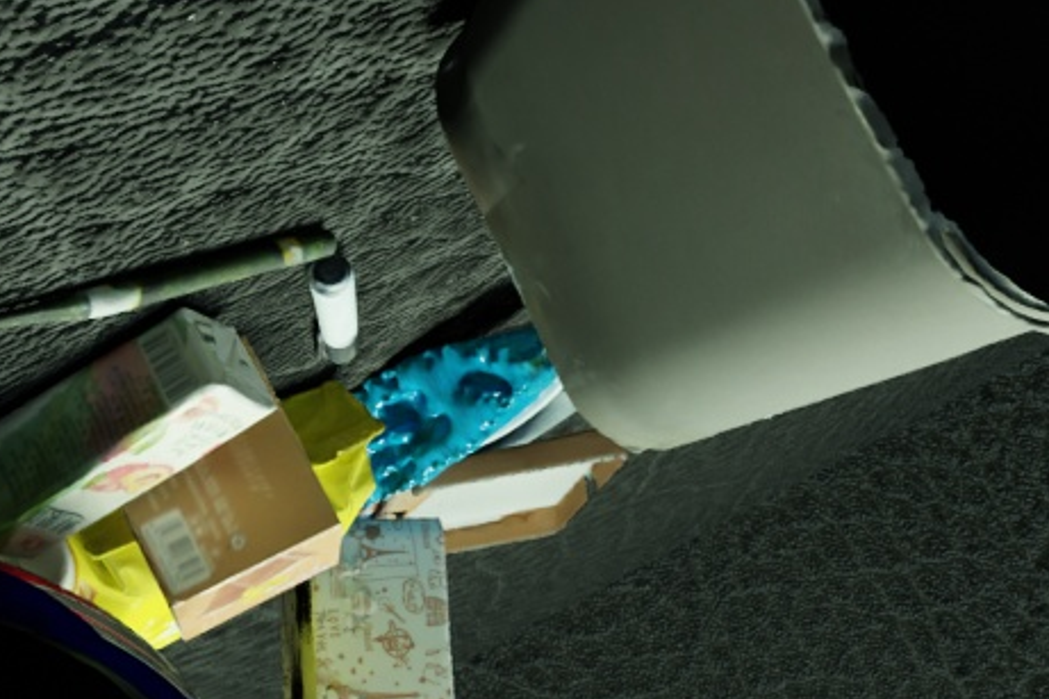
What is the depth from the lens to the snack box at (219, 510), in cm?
89.0
